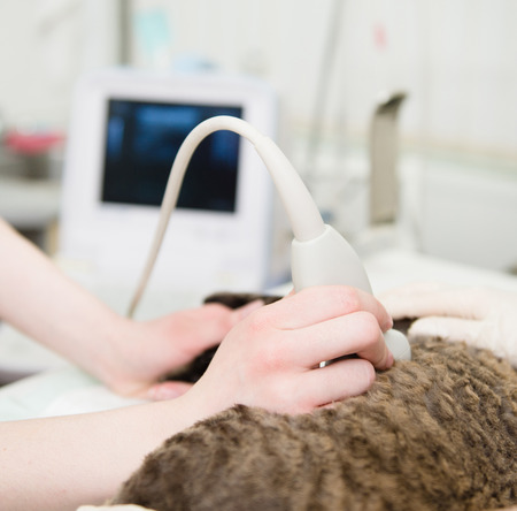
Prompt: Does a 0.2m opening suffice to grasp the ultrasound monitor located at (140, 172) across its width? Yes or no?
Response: no

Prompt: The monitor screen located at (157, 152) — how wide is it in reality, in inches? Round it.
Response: around 8in

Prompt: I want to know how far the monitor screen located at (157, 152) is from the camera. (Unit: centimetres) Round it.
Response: around 126cm

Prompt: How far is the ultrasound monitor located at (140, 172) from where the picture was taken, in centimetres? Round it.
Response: around 127cm

